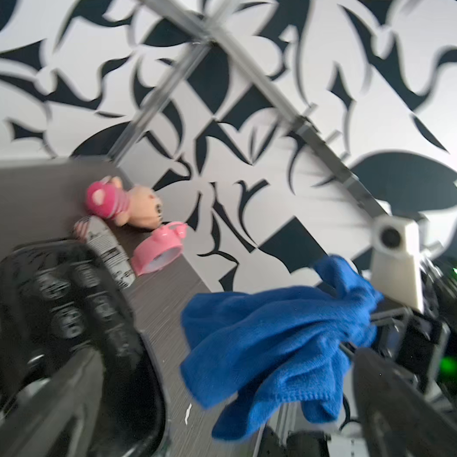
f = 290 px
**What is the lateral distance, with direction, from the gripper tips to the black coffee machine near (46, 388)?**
left by 4.3 centimeters

